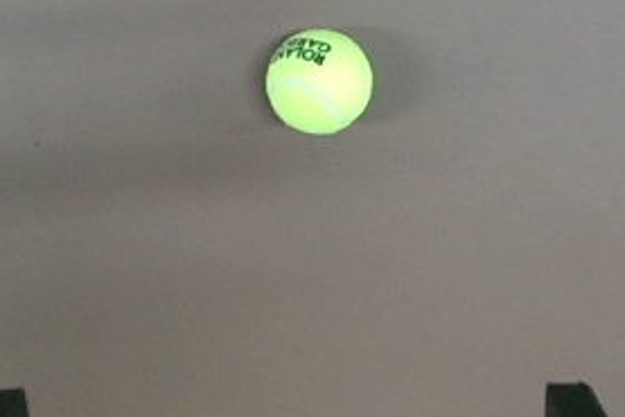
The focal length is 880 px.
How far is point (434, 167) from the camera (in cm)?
61.9
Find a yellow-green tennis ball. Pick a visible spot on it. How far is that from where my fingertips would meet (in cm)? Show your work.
Where the fingertips would meet: pixel (288, 400), depth ~ 16.4 cm
Yellow-green tennis ball: pixel (319, 77), depth ~ 53.9 cm
Forward = object depth - fingertip depth = 53.9 - 16.4 = 37.5 cm
Right of the fingertips ~ -0.5 cm
Down from the fingertips ~ -6.3 cm
Straight-line distance = sqrt(forward**2 + right**2 + down**2) = sqrt(37.5**2 + (-0.5)**2 + (-6.3)**2) = 38.0 cm
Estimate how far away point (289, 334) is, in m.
0.65
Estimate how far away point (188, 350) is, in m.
0.66
